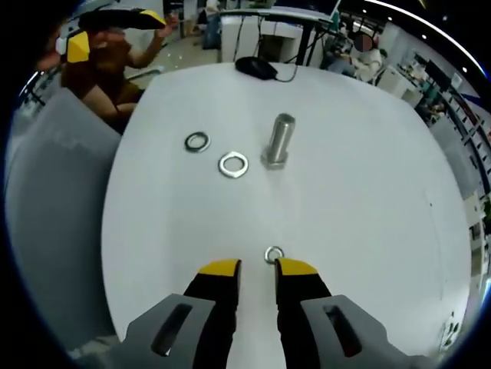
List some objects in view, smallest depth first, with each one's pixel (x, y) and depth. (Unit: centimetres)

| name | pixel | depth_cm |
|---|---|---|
| small metal ring | [277, 249] | 15.0 |
| silver metal bolt | [275, 156] | 17.8 |
| silver metal nut | [269, 165] | 19.2 |
| small metal ring | [231, 154] | 19.6 |
| white desk | [337, 172] | 19.8 |
| small metal ring | [207, 140] | 20.5 |
| black computer mouse | [256, 67] | 28.9 |

